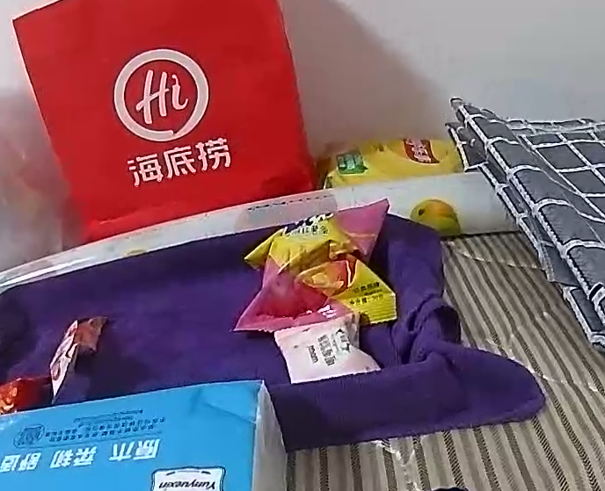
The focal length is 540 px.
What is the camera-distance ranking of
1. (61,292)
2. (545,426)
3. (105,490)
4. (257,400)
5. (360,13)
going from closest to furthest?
(105,490) → (257,400) → (545,426) → (61,292) → (360,13)

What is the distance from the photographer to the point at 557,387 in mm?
265

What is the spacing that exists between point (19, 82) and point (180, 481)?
1.757 feet

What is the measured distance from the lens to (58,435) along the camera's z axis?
20.5 cm

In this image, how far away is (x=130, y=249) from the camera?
1.447ft

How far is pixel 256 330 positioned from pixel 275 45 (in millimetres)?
237

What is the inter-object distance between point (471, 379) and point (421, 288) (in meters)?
0.068

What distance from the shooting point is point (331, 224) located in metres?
0.335

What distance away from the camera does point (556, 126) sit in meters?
0.501

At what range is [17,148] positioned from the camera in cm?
51.9

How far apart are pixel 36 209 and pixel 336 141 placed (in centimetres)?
31.6

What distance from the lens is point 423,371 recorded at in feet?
0.787

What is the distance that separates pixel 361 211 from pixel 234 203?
162 millimetres

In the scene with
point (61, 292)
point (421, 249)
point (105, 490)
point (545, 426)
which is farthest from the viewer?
point (61, 292)

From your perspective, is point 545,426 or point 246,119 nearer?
point 545,426

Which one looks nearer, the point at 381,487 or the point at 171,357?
the point at 381,487

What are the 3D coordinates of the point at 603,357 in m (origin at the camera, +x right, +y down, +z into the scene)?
(0.179, 0.056, 0.283)

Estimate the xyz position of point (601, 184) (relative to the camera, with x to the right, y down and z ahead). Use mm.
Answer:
(249, -67, 413)

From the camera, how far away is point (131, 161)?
476 millimetres

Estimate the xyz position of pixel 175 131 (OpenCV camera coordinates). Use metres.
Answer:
(-0.109, -0.105, 0.463)

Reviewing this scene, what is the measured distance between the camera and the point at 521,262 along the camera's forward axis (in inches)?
15.76

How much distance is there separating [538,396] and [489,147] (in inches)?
8.80

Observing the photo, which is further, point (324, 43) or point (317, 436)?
point (324, 43)
